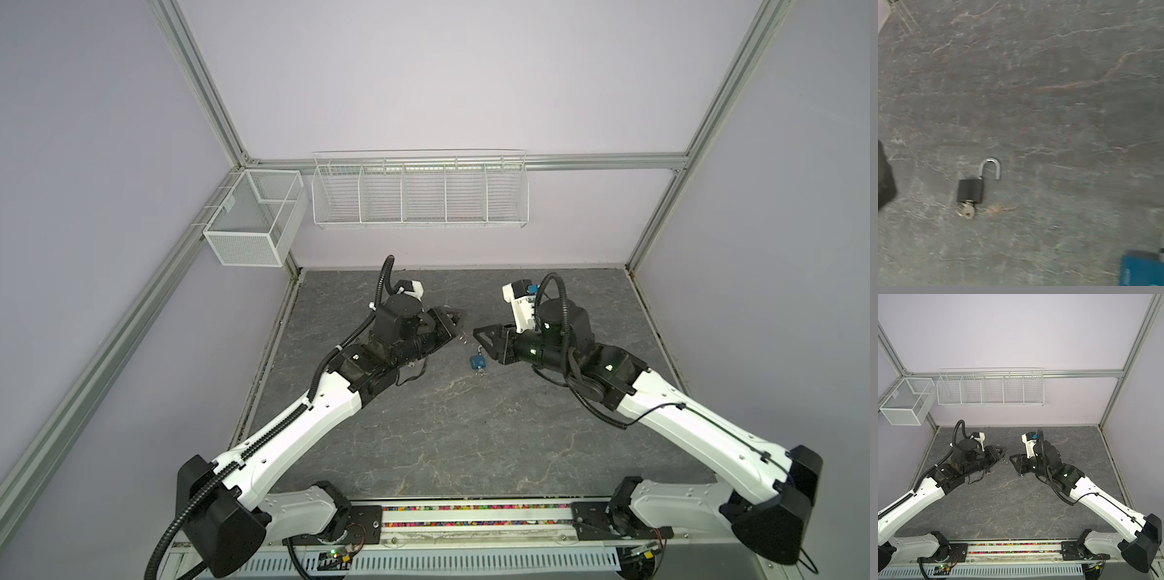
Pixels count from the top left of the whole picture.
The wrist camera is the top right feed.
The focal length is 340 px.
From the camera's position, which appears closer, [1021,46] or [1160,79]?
[1160,79]

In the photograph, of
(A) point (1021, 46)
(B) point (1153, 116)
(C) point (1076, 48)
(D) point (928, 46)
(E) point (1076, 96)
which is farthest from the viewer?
(D) point (928, 46)

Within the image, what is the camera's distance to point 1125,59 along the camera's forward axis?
0.48 metres

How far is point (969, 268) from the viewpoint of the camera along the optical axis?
407 mm

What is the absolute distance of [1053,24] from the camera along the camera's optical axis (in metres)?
0.55

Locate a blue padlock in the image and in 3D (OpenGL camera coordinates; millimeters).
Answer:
(1148, 278), at (100, -110, -353)

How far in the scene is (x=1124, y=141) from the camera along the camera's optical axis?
435mm

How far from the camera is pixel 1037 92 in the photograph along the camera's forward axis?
1.639ft

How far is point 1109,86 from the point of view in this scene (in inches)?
18.64

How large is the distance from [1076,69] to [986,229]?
0.23m

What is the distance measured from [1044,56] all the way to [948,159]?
19.0 centimetres

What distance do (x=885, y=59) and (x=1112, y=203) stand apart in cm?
47.9

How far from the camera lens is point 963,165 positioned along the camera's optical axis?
47.5cm

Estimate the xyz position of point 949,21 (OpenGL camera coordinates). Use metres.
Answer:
(-0.131, 0.213, -0.638)

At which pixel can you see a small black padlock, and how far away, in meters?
(970,188), 0.447 meters

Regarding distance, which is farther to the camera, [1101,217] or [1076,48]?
[1076,48]

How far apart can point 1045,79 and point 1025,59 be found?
4.9 centimetres

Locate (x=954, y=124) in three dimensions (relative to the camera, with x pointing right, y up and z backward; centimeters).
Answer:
(-10.0, 2.6, -51.6)

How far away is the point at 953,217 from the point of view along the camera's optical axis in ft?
1.45
